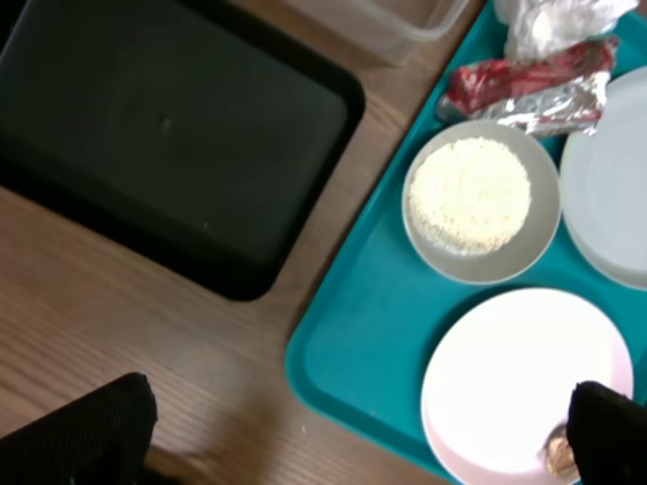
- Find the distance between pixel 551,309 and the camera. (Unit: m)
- 0.361 metres.
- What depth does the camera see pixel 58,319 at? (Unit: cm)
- 37.1 centimetres.
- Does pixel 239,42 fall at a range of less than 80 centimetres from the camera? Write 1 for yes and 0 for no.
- 1
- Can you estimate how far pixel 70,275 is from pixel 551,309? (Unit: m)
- 0.399 metres.
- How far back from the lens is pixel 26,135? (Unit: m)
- 0.355 metres.
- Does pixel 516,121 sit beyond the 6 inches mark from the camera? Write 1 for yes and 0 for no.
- 1
